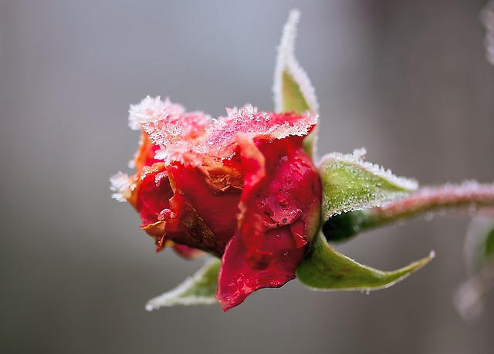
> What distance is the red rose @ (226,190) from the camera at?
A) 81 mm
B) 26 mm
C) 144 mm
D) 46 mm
C)
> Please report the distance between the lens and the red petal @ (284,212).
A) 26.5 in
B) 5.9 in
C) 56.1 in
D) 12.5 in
B)
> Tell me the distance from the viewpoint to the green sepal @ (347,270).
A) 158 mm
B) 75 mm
A)
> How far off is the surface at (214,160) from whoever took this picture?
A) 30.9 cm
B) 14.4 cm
B)
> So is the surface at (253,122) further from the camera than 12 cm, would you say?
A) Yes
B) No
A)
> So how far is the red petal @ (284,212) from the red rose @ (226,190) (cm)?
1.3 cm
